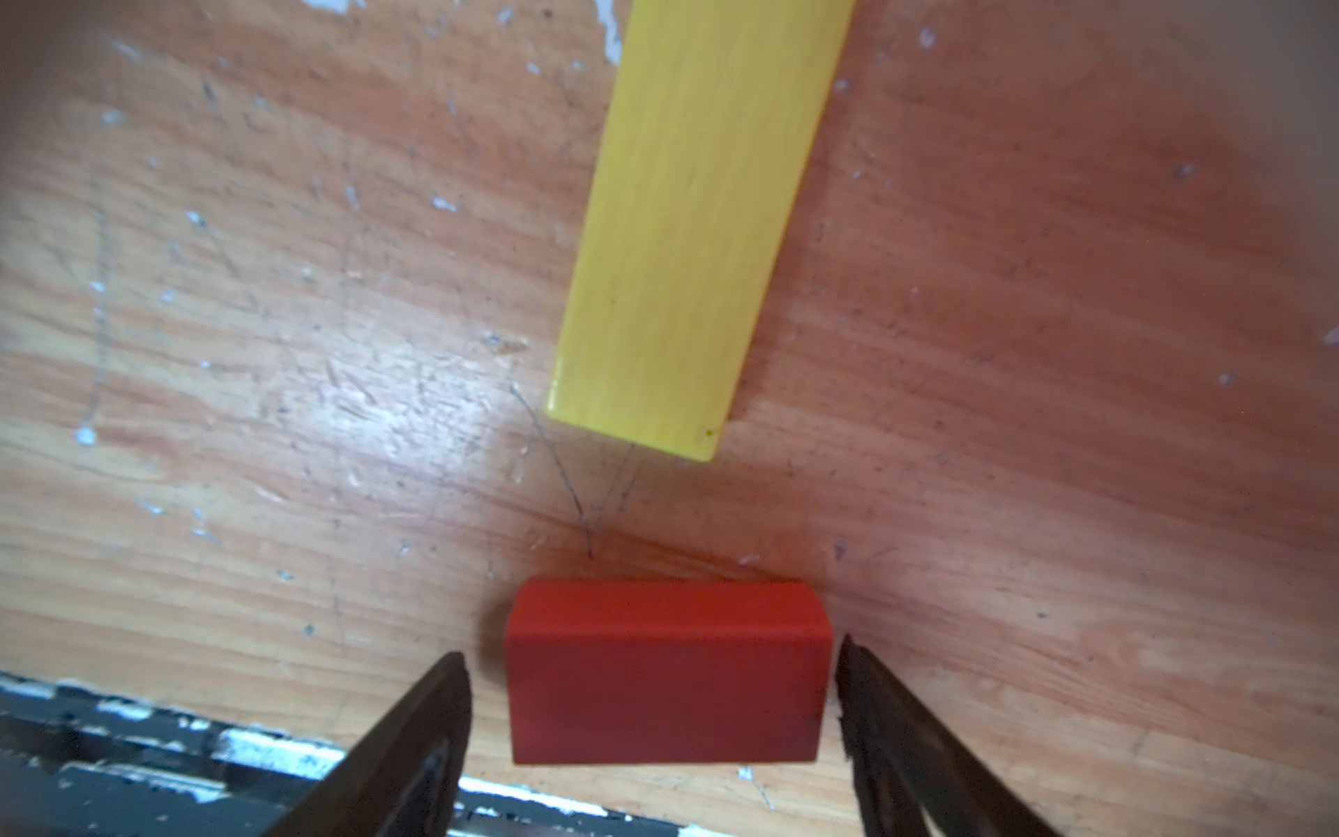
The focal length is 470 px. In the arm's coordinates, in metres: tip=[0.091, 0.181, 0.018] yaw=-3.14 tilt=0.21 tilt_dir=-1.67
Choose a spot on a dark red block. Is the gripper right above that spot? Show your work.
Dark red block: at (666, 674)
Spot straight below the gripper: (659, 677)
Error right in the picture ≈ 0.001 m
Error up in the picture ≈ 0.008 m
Picture right, in the arm's axes = (cos(yaw), sin(yaw)) = (cos(-3.14), sin(-3.14)) = (-1.000, -0.002)
Picture up, in the arm's axes = (-sin(yaw), cos(yaw)) = (0.002, -1.000)
Move = error right * picture right + error up * picture up = 0.001 * (-1.000, -0.002) + 0.008 * (0.002, -1.000) = (-0.001, -0.008) m
Target = tip + move = (0.091, 0.181) + (-0.001, -0.008) = (0.090, 0.173) m
Distance to move = sqrt((-0.001)^2 + (-0.008)^2) = 0.008 m
Lined up (within 0.02 m)? 0.008 < 0.02, so yes
